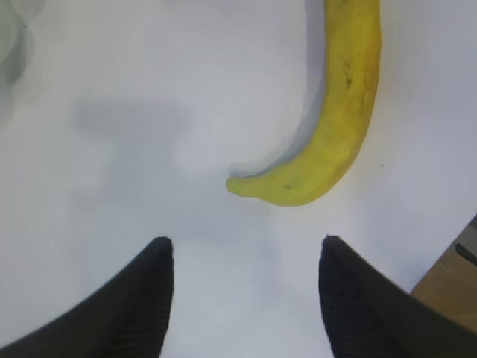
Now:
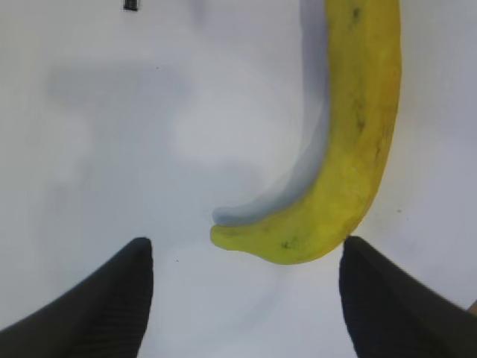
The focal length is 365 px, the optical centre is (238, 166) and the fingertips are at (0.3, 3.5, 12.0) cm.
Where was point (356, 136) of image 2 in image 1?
[345, 90]
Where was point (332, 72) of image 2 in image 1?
[328, 41]
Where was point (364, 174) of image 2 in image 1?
[351, 123]
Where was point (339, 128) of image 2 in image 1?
[332, 86]
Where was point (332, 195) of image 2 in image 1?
[326, 143]
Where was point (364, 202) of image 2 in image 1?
[351, 146]
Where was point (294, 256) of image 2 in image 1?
[296, 195]
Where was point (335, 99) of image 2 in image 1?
[329, 64]
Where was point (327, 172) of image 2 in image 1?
[322, 124]
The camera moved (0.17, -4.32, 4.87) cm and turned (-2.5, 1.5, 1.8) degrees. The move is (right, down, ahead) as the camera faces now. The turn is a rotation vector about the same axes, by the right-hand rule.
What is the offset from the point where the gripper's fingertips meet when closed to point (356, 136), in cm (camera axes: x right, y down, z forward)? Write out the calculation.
Same point in image 1: (345, 90)
Lens distortion: small
Without the rotation = (345, 90) rotated by (2.5, -1.5, -1.8) degrees = (333, 71)
Shift in y = 71 - 136 = -65 px
Pixels from centre = 71 - 166 = -95 px
Depth = (focal length · move down - pixels from centre · move ahead) / shift = (365 · (-4.32) - (-95) · 4.87) / (-65) = (-1576.8 - (-462.65)) / (-65) = -1114.15 / (-65) = 17.1 cm
Right of the camera = (x - centre x) · depth / focal length = (356 - 238) · 17.1 / 365 = 5.5 cm
Down from the camera = (y - centre y) · depth / focal length = (136 - 166) · 17.1 / 365 = -1.4 cm
Offset = (right, down, depth) - fingertips = (5.5, -1.4, 17.1) - (0.3, 3.5, 12.0) = (5.2, -4.9, 5.1) cm
Between the fingers? no
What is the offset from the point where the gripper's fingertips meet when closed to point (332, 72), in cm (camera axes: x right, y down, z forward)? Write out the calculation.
Same point in image 1: (328, 41)
Lens distortion: small
Without the rotation = (328, 41) rotated by (2.5, -1.5, -1.8) degrees = (315, 21)
Shift in y = 21 - 72 = -51 px
Pixels from centre = 21 - 166 = -145 px
Depth = (focal length · move down - pixels from centre · move ahead) / shift = (365 · (-4.32) - (-145) · 4.87) / (-51) = (-1576.8 - (-706.15)) / (-51) = -870.65 / (-51) = 17.1 cm
Right of the camera = (x - centre x) · depth / focal length = (332 - 238) · 17.1 / 365 = 4.4 cm
Down from the camera = (y - centre y) · depth / focal length = (72 - 166) · 17.1 / 365 = -4.4 cm
Offset = (right, down, depth) - fingertips = (4.4, -4.4, 17.1) - (0.3, 3.5, 12.0) = (4.1, -7.9, 5.1) cm
Between the fingers? no
